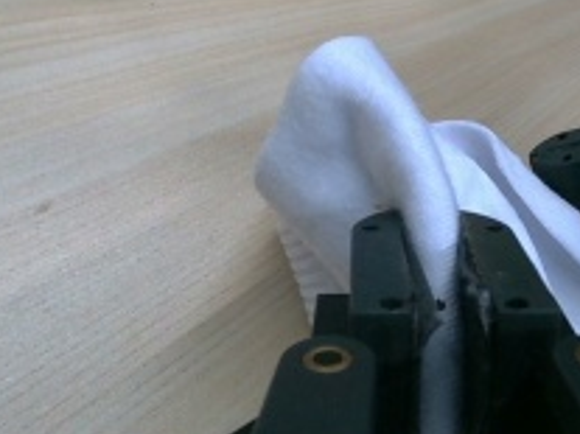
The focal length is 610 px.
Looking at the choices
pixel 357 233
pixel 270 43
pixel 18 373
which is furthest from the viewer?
pixel 270 43

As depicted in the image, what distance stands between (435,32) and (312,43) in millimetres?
71

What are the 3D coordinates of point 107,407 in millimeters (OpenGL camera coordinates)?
(-37, -39, -131)

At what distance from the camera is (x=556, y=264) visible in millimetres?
159

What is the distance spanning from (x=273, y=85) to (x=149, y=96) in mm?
42

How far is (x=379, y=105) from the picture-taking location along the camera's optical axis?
96mm

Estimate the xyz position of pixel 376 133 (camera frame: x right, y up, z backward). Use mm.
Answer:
(14, 13, -97)

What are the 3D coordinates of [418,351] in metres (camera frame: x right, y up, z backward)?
(0.017, -0.018, -0.080)

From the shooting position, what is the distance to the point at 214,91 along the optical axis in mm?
187

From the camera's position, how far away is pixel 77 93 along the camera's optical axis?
0.166m

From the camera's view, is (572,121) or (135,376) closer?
(135,376)

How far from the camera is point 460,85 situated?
24.9 cm

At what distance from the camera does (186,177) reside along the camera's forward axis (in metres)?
0.167

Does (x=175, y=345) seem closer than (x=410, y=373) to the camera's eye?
No

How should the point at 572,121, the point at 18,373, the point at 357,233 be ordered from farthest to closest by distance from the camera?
1. the point at 572,121
2. the point at 18,373
3. the point at 357,233

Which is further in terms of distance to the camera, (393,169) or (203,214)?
(203,214)

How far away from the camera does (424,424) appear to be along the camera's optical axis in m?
0.081

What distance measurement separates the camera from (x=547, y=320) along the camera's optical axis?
0.224 ft

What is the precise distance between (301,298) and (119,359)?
4.9cm

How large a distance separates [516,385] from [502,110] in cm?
20.6

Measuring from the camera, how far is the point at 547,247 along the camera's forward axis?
15.9 cm

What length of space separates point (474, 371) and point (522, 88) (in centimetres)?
22.6

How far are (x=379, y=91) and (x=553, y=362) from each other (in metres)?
0.051
